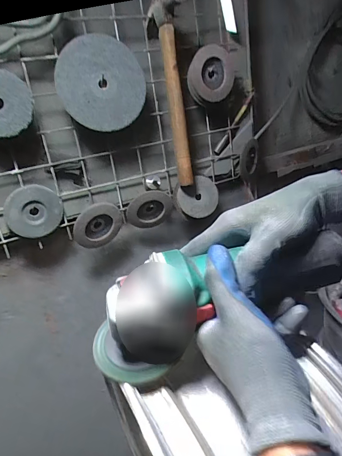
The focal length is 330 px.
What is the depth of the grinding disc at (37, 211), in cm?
57.7
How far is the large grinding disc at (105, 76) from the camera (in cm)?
56.3
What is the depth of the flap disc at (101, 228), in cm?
62.1
